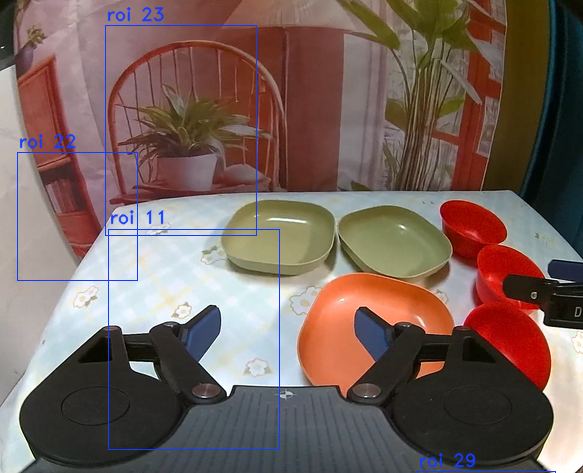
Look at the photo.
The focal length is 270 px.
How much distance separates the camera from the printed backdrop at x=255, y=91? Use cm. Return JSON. {"answer_cm": 46.7}
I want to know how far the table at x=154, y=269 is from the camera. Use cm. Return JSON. {"answer_cm": 35.0}
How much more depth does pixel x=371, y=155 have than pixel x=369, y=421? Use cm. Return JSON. {"answer_cm": 50.0}
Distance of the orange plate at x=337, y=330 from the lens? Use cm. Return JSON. {"answer_cm": 26.0}
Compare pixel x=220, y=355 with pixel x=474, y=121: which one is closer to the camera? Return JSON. {"answer": "pixel x=220, y=355"}
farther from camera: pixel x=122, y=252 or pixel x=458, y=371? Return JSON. {"answer": "pixel x=122, y=252"}
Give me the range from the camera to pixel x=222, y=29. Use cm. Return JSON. {"answer_cm": 38.2}
